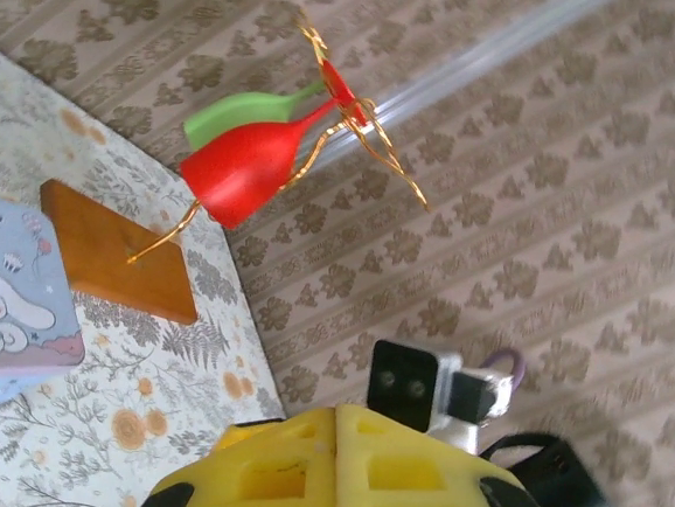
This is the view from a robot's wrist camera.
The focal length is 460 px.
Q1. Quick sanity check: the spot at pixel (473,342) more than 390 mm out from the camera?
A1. yep

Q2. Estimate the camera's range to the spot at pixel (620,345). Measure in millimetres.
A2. around 664 mm

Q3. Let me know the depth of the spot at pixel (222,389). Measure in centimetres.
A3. around 60.2 cm

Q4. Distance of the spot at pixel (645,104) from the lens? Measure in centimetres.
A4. around 75.2 cm

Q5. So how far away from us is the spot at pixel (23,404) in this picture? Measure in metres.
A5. around 0.338 m

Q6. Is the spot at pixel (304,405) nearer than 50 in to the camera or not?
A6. yep

